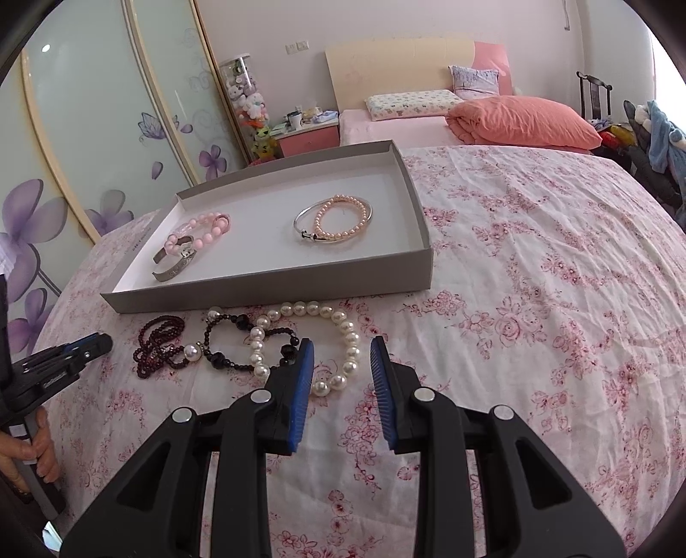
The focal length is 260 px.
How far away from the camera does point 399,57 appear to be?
143.0cm

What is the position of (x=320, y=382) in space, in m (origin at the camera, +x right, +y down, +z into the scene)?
(-0.012, 0.056, 0.135)

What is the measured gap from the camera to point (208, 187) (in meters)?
0.333

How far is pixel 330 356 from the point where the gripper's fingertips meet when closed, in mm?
23

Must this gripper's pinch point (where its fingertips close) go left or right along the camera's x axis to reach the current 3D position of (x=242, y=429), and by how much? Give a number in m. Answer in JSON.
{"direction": "left", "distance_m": 0.029}

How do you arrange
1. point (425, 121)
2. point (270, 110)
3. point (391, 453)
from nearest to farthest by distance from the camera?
1. point (391, 453)
2. point (425, 121)
3. point (270, 110)

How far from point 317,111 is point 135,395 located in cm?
209.0

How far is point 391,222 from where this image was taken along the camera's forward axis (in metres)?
0.219

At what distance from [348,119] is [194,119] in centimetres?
105.7

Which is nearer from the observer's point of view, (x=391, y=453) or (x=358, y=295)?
(x=391, y=453)

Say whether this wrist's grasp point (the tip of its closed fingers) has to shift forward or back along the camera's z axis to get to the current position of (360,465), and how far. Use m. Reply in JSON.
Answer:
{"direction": "back", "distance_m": 0.026}

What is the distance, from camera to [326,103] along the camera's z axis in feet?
5.870

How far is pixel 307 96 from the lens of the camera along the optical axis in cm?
174.1

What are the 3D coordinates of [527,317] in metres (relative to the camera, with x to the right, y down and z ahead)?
(0.115, 0.024, 0.134)

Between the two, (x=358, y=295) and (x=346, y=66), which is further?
(x=346, y=66)

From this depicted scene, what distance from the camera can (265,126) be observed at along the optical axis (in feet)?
5.813

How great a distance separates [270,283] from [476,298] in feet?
0.433

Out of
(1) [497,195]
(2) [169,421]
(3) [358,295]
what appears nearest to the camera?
(2) [169,421]

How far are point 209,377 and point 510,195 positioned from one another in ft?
1.010

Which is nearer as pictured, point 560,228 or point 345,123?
point 560,228

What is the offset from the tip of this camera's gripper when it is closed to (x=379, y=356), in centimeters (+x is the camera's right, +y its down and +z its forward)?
(1.4, -0.5, -2.6)

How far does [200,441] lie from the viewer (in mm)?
61

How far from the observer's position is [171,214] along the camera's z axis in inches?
12.86

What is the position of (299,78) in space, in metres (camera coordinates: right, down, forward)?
(-0.341, -1.573, 1.625)

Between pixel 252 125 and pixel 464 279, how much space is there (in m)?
2.119

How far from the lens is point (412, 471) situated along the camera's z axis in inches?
3.78

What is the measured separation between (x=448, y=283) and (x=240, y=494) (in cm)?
16.3
